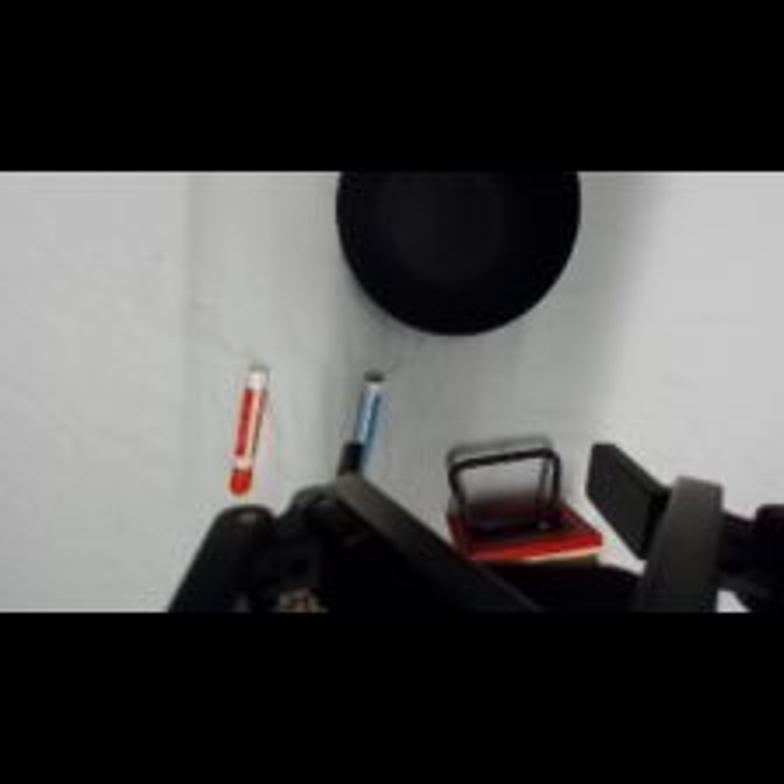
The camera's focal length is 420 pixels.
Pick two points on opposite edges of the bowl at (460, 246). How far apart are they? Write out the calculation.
True span ~ 16.7 cm
Edges: (344, 253), (568, 253)
Apparent span = 568 - 344 = 224 px
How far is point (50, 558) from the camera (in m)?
0.418
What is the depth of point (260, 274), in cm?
36.5
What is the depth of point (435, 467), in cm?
40.9
